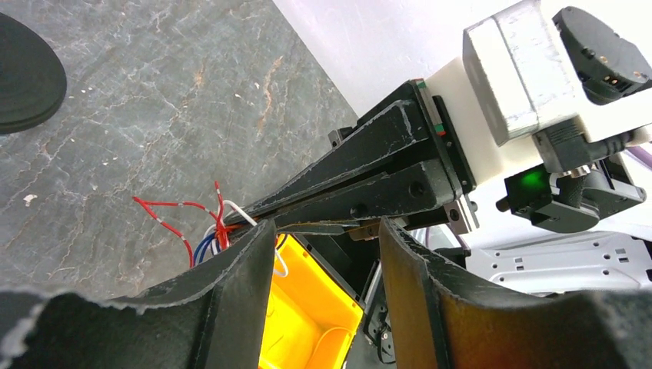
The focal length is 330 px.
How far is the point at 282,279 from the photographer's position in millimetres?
388

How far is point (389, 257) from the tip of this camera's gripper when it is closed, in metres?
0.036

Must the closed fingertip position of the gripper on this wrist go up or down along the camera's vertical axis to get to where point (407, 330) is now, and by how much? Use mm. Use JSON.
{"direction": "down", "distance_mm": 23}

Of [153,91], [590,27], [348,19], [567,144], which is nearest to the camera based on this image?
[567,144]

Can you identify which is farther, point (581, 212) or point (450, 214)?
point (581, 212)

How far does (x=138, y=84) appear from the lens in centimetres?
37.0

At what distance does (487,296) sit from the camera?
6.7 centimetres

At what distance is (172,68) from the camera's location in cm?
40.8

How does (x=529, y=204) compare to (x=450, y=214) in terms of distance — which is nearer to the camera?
(x=450, y=214)

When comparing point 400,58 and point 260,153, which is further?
point 400,58

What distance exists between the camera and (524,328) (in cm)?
4.4

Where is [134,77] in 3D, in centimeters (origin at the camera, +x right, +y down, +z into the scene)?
(-22.1, -12.1, 36.9)

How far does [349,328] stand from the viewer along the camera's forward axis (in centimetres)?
40.8

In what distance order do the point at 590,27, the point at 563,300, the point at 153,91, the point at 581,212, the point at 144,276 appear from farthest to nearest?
the point at 153,91, the point at 144,276, the point at 581,212, the point at 590,27, the point at 563,300

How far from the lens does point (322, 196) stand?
0.587 feet

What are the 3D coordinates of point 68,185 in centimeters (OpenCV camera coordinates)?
(-23.4, 0.1, 29.2)

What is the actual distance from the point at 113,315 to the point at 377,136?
13.4cm

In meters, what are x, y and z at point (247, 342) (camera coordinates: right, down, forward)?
(-0.024, 0.046, 0.097)

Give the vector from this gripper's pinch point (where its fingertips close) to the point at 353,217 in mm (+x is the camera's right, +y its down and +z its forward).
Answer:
(14, -2, 22)

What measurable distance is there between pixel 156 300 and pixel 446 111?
14.2 cm

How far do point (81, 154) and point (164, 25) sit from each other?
0.689 ft

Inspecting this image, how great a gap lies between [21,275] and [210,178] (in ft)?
0.615

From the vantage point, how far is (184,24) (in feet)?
1.452

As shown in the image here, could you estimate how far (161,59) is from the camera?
1.314 feet

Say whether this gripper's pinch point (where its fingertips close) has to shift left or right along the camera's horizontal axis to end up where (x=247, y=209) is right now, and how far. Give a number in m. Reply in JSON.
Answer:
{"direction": "left", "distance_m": 0.045}

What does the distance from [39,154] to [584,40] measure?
0.396 metres

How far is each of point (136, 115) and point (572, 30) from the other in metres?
0.382
